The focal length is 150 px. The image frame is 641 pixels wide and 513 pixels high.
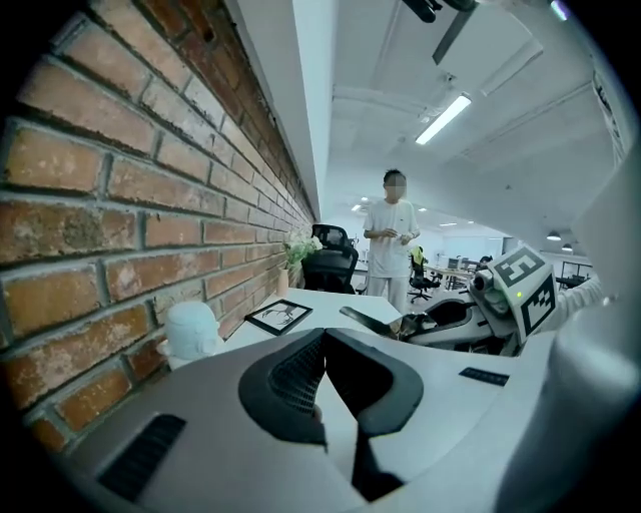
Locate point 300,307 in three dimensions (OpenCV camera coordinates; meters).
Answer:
(-0.080, 0.204, 0.570)

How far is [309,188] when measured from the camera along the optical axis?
1131 mm

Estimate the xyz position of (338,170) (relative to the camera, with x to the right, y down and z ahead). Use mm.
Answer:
(379, -1918, 3174)

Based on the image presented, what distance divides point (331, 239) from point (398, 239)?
0.562m

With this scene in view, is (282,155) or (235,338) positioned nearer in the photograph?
(235,338)

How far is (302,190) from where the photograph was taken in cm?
126.2

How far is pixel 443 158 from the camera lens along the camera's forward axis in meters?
2.508

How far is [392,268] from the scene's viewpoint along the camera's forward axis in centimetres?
121.2

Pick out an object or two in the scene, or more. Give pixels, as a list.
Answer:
- clip (366, 318)

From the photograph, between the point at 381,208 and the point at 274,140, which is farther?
the point at 381,208

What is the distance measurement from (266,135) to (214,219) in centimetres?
36.6

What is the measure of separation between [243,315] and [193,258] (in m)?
0.281

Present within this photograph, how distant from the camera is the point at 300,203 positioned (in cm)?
126.4

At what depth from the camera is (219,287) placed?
31.2cm

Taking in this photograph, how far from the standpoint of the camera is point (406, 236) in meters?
1.127

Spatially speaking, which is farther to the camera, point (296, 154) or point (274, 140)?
point (296, 154)

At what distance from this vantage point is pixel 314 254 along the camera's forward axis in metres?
1.181

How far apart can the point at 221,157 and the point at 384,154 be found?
3.758 meters
